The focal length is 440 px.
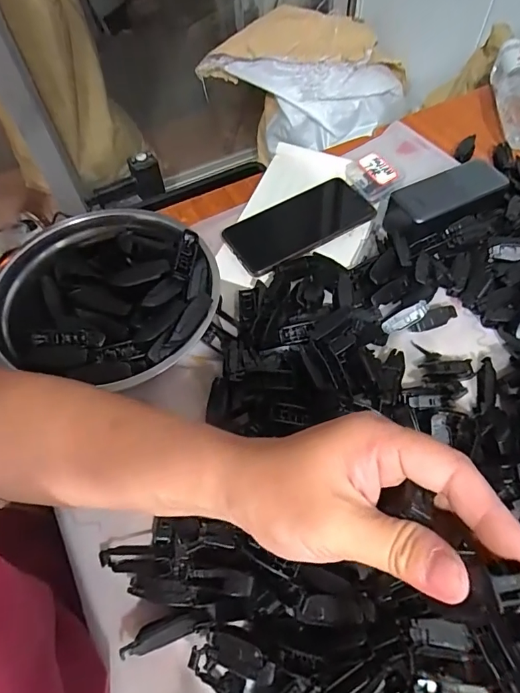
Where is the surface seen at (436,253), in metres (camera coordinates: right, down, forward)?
(0.190, -0.100, 0.465)

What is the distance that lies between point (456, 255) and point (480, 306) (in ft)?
0.201

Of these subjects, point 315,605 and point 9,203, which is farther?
point 9,203

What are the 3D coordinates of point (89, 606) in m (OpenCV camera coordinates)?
(-0.122, 0.185, 0.326)

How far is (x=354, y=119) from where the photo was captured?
3.435 ft

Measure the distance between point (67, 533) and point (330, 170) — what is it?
1.505 ft

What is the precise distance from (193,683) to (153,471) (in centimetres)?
17.8

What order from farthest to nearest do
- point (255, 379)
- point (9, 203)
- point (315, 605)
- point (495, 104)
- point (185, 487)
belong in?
point (9, 203) → point (495, 104) → point (255, 379) → point (315, 605) → point (185, 487)

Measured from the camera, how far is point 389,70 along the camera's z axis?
39.47 inches

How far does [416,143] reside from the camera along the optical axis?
0.556 meters

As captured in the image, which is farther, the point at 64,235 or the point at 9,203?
the point at 9,203

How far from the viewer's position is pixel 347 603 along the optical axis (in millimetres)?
291

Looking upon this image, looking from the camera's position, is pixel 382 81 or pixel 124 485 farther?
pixel 382 81

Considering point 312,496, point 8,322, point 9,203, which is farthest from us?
point 9,203

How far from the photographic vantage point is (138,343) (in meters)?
0.380

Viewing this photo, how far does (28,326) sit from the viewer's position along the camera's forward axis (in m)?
0.437

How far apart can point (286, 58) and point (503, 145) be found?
0.643m

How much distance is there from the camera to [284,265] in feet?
1.495

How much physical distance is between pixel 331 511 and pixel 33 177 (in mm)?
1427

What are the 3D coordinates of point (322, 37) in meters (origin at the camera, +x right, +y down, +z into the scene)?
(0.143, -0.710, 0.981)

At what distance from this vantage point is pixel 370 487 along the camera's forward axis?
0.583 feet

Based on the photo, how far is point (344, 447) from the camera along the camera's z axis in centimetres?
18.1

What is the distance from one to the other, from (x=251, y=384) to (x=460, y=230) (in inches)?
11.23
